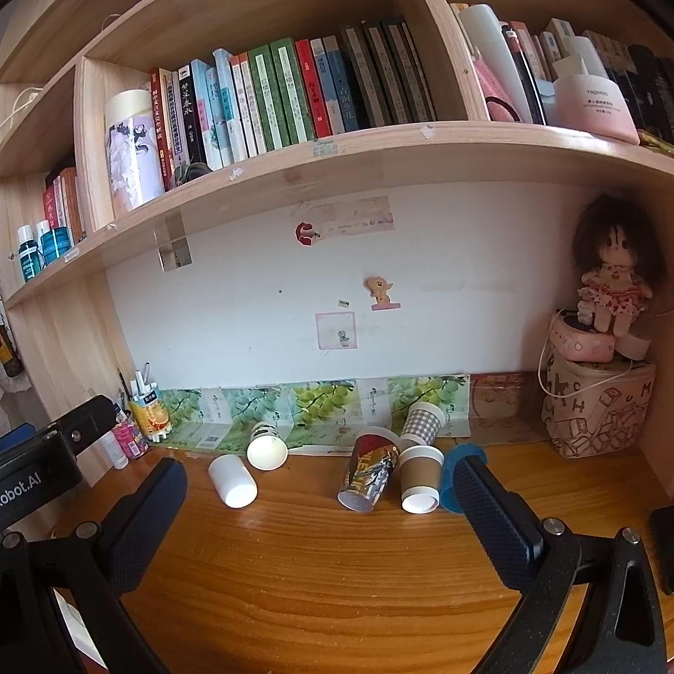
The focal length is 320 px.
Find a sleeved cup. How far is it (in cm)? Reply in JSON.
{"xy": [421, 479], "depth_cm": 41.0}
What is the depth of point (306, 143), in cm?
19.1
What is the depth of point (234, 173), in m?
0.213
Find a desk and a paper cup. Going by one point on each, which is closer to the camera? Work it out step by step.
Desk: at (316, 581), depth ≈ 34.4 cm
Paper cup: at (267, 446), depth ≈ 55.3 cm
Depths: 34.4 < 55.3
Answer: desk
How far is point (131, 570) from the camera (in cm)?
6.4
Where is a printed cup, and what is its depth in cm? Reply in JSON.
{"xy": [365, 479], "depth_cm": 42.8}
